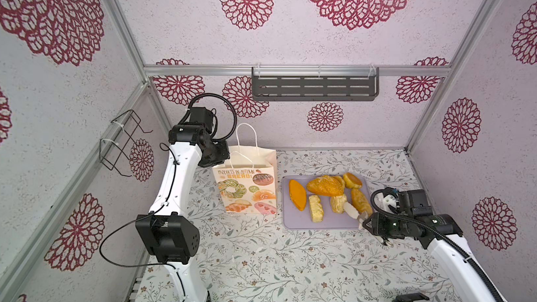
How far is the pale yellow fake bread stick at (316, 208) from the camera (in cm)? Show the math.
Opposite edges: (315, 194), (318, 222)
Physical size ≈ 11.2 cm
Apparent size = √((318 - 315)² + (222 - 194)²) = 28 px
Focal length ≈ 240 px
Depth = focal length × physical size / apparent size = 240 × 11.2 / 28 = 96.0 cm
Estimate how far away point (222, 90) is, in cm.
103.3
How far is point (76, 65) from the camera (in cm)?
65.9
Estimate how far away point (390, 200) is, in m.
0.727
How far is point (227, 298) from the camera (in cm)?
80.7
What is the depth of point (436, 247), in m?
0.515
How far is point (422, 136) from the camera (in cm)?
118.0
